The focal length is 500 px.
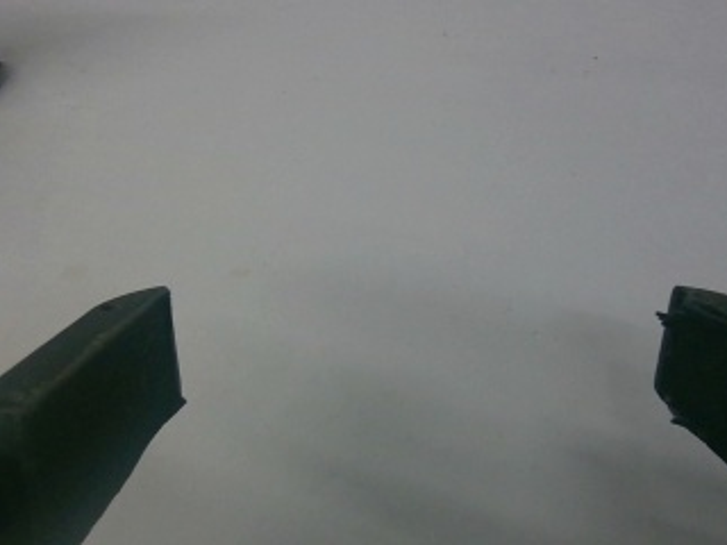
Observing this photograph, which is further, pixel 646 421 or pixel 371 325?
pixel 371 325

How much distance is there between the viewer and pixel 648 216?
0.476 feet

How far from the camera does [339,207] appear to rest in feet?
0.548

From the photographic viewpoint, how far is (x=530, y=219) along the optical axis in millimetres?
151

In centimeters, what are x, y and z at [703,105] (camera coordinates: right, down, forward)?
(11.9, -5.8, 16.9)

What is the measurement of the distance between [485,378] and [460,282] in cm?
3.0

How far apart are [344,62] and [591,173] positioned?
0.394ft

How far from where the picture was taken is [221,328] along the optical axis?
0.145m

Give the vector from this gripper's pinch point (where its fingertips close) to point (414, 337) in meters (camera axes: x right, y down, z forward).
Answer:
(0.004, 0.011, 0.021)

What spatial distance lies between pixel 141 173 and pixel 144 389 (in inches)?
5.54

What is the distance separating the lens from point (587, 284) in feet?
0.442

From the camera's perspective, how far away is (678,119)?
167mm

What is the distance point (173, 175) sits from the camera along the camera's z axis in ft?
0.626

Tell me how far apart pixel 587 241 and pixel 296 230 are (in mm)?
90

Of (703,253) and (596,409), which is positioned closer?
(596,409)

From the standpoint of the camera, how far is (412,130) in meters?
0.185

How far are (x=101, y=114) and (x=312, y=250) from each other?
0.141 meters

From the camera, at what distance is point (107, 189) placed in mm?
192

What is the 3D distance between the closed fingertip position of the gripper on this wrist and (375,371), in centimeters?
2.7

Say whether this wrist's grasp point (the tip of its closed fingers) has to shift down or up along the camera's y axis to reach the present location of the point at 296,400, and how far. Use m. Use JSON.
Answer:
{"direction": "down", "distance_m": 0.027}

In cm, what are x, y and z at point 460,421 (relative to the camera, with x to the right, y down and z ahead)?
(2.3, 3.6, 11.8)

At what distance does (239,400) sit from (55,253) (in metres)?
0.097

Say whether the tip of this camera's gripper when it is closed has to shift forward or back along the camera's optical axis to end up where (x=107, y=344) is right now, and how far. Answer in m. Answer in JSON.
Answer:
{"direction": "back", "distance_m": 0.042}

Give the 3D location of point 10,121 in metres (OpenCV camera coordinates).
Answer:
(-0.168, -0.072, 0.235)

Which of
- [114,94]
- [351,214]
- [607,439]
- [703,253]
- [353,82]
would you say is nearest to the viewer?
[607,439]

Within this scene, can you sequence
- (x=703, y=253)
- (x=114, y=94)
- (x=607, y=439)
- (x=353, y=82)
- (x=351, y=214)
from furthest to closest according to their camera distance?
(x=114, y=94) → (x=353, y=82) → (x=351, y=214) → (x=703, y=253) → (x=607, y=439)

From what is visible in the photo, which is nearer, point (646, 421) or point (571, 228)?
point (646, 421)
